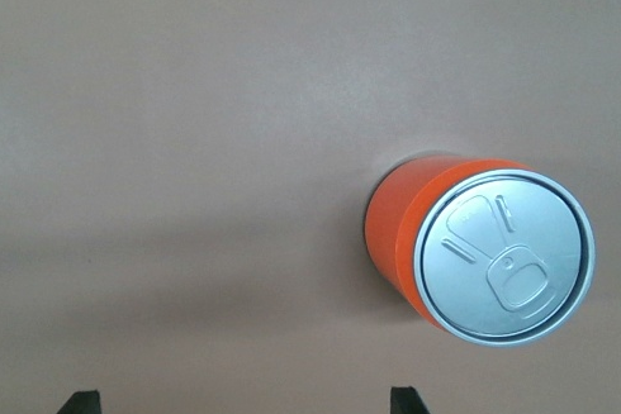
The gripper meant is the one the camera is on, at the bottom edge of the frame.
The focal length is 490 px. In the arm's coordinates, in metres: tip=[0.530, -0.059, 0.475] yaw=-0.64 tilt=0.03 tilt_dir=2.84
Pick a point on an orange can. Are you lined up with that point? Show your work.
Orange can: at (479, 252)
Spot straight below the gripper: (276, 217)
Gap right in the picture ≈ 0.185 m
Gap up in the picture ≈ -0.008 m
Picture right, in the arm's axes = (cos(yaw), sin(yaw)) = (cos(-0.64), sin(-0.64)) = (0.802, -0.597)
Picture up, in the arm's axes = (-sin(yaw), cos(yaw)) = (0.597, 0.802)
Move = gap right * picture right + gap up * picture up = 0.185 * (0.802, -0.597) + (-0.008) * (0.597, 0.802) = (0.144, -0.117) m
Target = tip + move = (0.530, -0.059) + (0.144, -0.117) = (0.674, -0.176) m
Length of the move = sqrt(0.144^2 + (-0.117)^2) = 0.186 m
Lined up (within 0.02 m)? 0.186 >= 0.02, so no
